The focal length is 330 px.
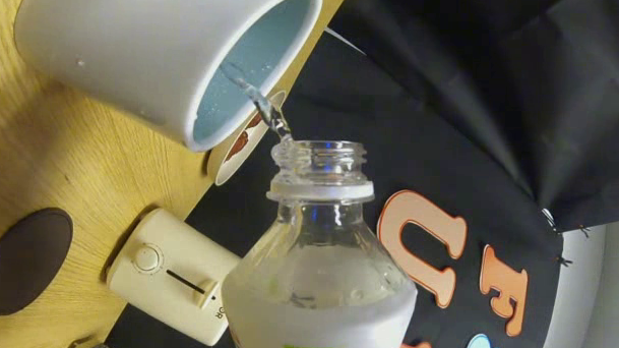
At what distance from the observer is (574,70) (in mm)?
559

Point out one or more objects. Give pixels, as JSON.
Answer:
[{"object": "clear plastic bottle", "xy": [318, 308]}, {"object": "cream box-shaped appliance", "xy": [173, 276]}, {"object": "dark brown oval coaster", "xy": [26, 261]}, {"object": "white cup", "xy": [137, 44]}]

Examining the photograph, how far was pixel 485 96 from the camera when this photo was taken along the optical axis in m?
0.776

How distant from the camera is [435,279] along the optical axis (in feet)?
2.259

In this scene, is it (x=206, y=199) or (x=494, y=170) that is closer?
(x=206, y=199)

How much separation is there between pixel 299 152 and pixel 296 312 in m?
0.048

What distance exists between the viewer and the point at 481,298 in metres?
0.727

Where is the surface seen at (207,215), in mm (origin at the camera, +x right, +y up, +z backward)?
(-187, -82, -590)

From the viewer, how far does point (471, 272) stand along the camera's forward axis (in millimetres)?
744

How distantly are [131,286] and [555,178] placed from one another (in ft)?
3.771

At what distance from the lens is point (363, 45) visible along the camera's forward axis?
80.5 cm

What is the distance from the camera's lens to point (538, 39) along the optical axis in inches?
21.86

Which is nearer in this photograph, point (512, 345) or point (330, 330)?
point (330, 330)

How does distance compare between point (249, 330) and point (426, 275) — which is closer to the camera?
point (249, 330)

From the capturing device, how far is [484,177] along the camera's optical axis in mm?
887

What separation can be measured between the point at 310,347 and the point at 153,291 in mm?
292

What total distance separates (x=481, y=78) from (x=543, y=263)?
731 mm

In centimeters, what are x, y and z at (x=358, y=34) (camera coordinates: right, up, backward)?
(11.9, 41.5, -77.9)
